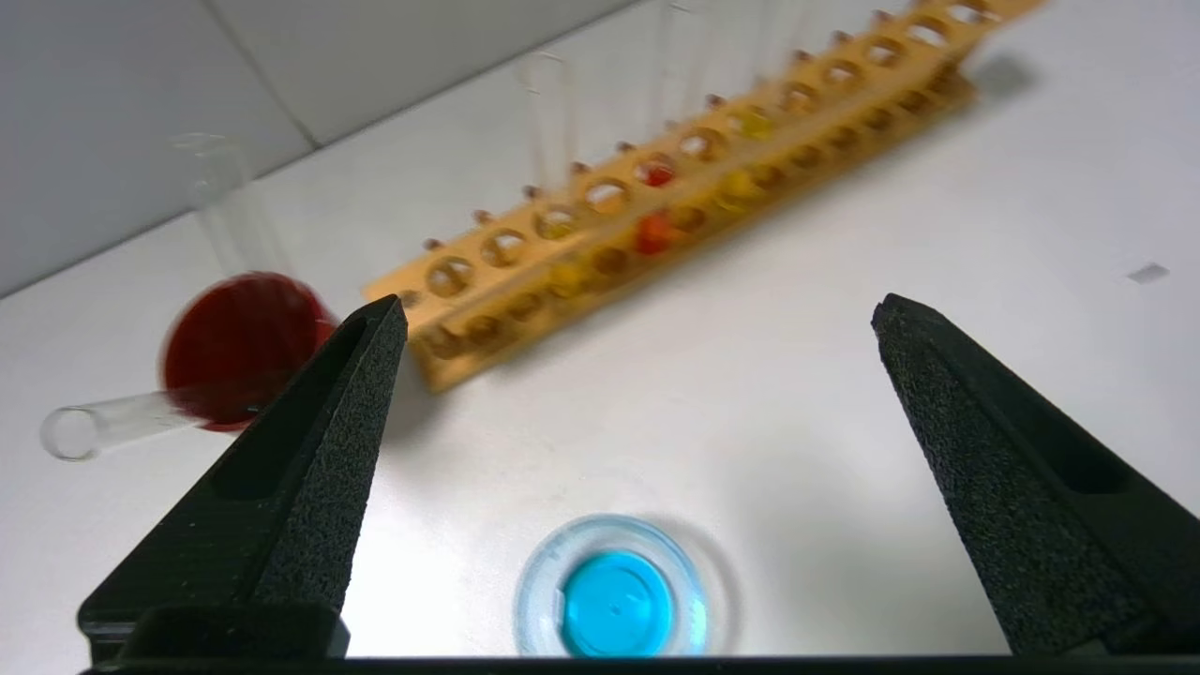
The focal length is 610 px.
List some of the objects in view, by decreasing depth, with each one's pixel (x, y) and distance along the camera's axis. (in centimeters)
1. red cup: [237, 346]; 32.1 cm
2. wooden test tube rack: [478, 298]; 29.4 cm

